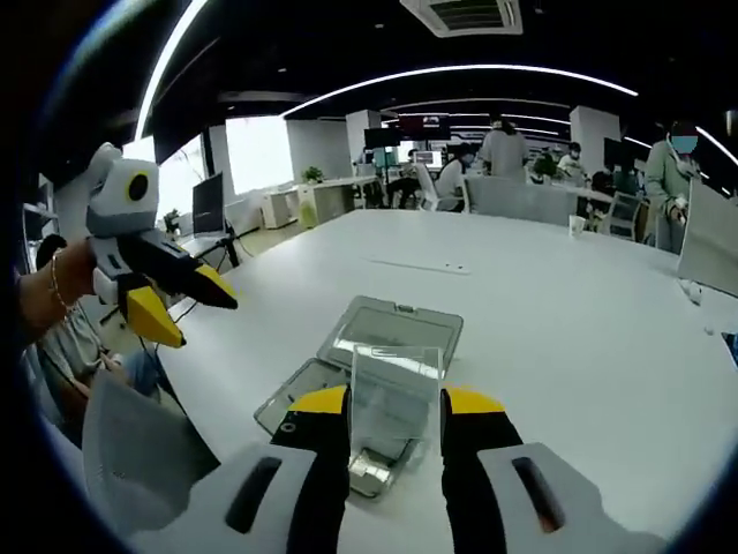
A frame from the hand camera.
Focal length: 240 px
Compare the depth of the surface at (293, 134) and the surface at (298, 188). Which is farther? Probably the surface at (293, 134).
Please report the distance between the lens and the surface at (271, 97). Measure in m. Estimated at 3.33 meters.
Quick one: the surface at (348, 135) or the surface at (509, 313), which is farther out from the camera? Probably the surface at (348, 135).
